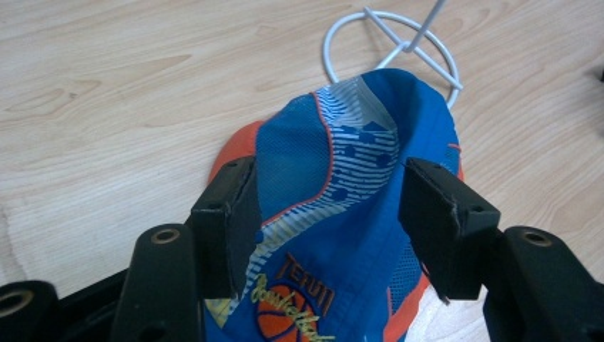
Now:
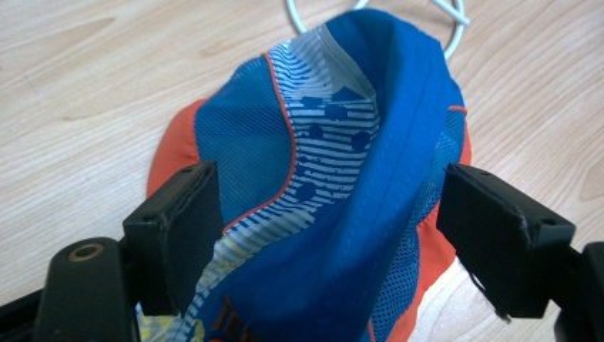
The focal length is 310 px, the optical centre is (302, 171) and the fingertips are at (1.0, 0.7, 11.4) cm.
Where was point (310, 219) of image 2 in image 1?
[345, 210]
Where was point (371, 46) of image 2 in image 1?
[396, 94]
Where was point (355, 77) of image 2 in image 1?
[381, 115]
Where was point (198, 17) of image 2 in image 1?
[255, 61]
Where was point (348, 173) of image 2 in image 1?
[374, 182]
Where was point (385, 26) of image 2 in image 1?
[408, 81]
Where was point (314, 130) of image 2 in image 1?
[348, 149]
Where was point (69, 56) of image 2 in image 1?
[154, 79]
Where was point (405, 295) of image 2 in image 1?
[413, 275]
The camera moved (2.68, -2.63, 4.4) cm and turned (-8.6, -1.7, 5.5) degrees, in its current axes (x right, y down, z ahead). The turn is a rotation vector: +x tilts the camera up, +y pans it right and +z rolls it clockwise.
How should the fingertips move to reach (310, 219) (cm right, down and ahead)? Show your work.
Same point in image 1: (345, 210)
Lens distortion: small
Without the rotation = (345, 210) rotated by (8.6, 1.7, -5.5) degrees = (355, 159)
Disparity in y = 159 - 219 = -60 px
Pixels from centre = 159 - 171 = -12 px
Depth = (focal length * move down - pixels from centre * move ahead) / disparity = (310 * (-2.63) - (-12) * 4.4) / (-60) = (-815.3 - (-52.8)) / (-60) = -762.5 / (-60) = 12.7 cm
Right of the camera = (x - centre x) * depth / focal length = (310 - 302) * 12.7 / 310 = 0.3 cm
Down from the camera = (y - centre y) * depth / focal length = (219 - 171) * 12.7 / 310 = 2.0 cm
Offset = (right, down, depth) - fingertips = (0.3, 2.0, 12.7) - (1.0, 0.7, 11.4) = (-0.7, 1.3, 1.3) cm
Would the fingertips close on that exact spot? maybe
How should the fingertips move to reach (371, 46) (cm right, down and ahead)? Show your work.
Same point in image 1: (396, 94)
Lens distortion: small
Without the rotation = (396, 94) rotated by (8.6, 1.7, -5.5) degrees = (401, 31)
Disparity in x = 401 - 371 = 30 px
Pixels from centre = 401 - 302 = 99 px
Depth = (focal length * move right - pixels from centre * move ahead) / disparity = (310 * 2.68 - 99 * 4.4) / 30 = (830.8 - 435.6) / 30 = 395.2 / 30 = 13.2 cm
Right of the camera = (x - centre x) * depth / focal length = (371 - 302) * 13.2 / 310 = 2.9 cm
Down from the camera = (y - centre y) * depth / focal length = (46 - 171) * 13.2 / 310 = -5.3 cm
Offset = (right, down, depth) - fingertips = (2.9, -5.3, 13.2) - (1.0, 0.7, 11.4) = (1.9, -6.0, 1.8) cm
Would the fingertips close on that exact spot? no
